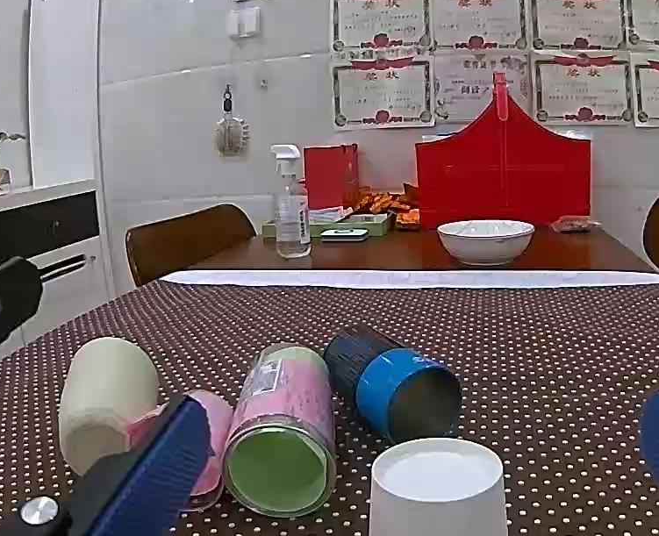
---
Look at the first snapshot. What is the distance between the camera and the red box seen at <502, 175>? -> It's about 119.1 centimetres away.
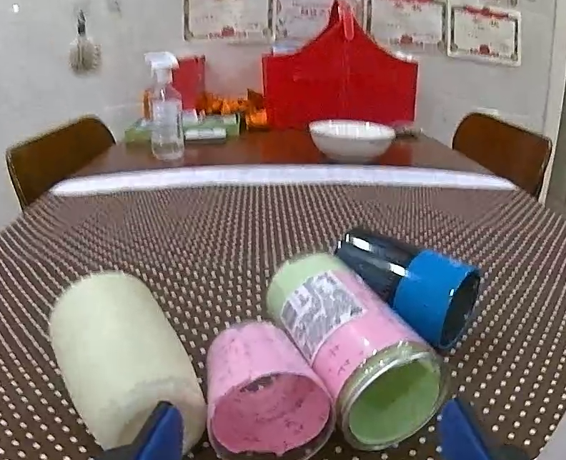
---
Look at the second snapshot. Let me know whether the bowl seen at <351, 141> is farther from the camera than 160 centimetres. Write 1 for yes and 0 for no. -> 0
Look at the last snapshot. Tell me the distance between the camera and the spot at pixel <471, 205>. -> Close to 62.7 centimetres.
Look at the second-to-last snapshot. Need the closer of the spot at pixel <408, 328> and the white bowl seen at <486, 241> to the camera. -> Should be the spot at pixel <408, 328>.
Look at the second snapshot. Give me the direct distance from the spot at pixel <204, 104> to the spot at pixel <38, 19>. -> I'd say 66.4 centimetres.
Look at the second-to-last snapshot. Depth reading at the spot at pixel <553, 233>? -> Looks like 109.9 centimetres.
